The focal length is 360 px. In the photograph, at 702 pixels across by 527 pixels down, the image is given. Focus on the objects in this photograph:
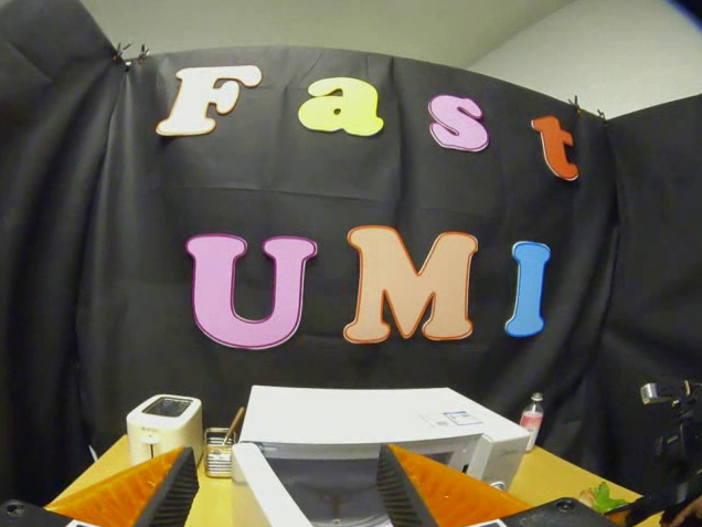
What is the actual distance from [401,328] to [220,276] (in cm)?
46.2

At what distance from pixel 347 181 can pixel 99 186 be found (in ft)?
2.121

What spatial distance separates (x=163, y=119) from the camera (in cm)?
79.9

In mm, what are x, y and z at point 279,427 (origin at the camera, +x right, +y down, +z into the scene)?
(-85, 238, 402)

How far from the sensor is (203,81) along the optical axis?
841 millimetres

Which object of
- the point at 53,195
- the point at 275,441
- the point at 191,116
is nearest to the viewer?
the point at 275,441

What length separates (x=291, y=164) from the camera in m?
0.854

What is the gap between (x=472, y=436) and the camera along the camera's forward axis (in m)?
0.411

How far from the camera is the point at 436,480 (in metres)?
0.107

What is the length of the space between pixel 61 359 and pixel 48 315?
0.133 meters

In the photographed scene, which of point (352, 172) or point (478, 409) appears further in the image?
point (352, 172)

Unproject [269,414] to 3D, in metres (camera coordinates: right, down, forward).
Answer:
(-0.108, 0.241, 0.445)

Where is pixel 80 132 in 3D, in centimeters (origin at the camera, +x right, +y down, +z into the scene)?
(-67.9, -42.2, 66.4)

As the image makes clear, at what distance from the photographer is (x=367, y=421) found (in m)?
0.454

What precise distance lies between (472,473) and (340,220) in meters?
0.677

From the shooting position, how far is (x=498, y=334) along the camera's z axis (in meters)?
0.932

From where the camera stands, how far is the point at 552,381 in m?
0.936

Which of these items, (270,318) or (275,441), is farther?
(270,318)

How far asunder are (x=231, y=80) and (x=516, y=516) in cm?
111.2

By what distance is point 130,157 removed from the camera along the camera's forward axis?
2.464ft

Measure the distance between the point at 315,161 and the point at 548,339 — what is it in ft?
2.905

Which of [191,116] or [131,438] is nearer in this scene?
[131,438]

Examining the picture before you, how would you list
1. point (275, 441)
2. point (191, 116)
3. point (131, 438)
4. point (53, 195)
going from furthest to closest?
point (191, 116) → point (53, 195) → point (131, 438) → point (275, 441)
